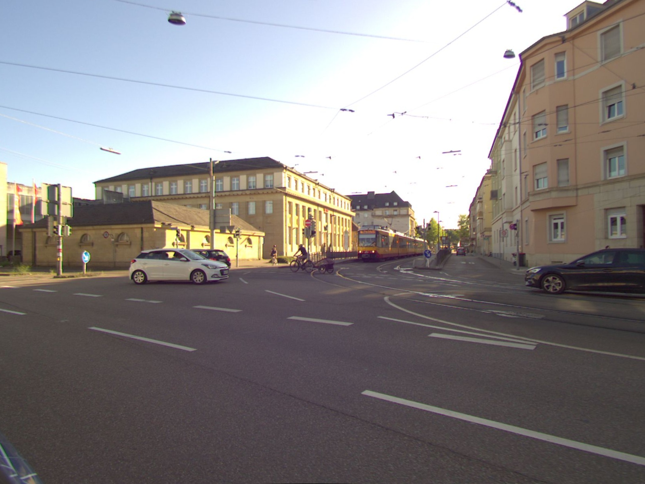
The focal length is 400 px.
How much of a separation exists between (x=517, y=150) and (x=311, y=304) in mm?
32413

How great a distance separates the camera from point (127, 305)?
10.3 m

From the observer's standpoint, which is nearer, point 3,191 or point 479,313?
point 479,313

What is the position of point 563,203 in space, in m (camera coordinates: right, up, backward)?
(15.26, 2.35, -25.79)

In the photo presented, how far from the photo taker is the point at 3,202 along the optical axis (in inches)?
1768

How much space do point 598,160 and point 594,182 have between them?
49.3 inches

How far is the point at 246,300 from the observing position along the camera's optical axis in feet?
36.4

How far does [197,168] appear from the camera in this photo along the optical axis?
66.7 metres

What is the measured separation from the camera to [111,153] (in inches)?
1086

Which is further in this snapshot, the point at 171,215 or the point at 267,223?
the point at 267,223

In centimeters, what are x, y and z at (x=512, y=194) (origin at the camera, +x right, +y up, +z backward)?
(1835, 444, -3918)

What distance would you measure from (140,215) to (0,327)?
29.5 m

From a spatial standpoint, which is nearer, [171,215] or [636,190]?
[636,190]

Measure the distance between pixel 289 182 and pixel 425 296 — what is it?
51748 millimetres

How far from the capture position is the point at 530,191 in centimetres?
3007

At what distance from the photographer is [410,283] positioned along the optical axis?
16012mm

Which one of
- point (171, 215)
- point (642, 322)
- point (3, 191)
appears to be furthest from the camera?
point (3, 191)

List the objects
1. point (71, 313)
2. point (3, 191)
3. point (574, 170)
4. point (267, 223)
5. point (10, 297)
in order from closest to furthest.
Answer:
point (71, 313) → point (10, 297) → point (574, 170) → point (3, 191) → point (267, 223)

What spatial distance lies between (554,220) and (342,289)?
2041cm

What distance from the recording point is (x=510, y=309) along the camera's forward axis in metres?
9.09

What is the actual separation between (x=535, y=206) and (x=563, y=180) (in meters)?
2.44

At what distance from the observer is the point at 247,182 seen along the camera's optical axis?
2395 inches

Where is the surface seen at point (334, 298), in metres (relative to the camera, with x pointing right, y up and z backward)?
(0.32, -1.51, -11.07)
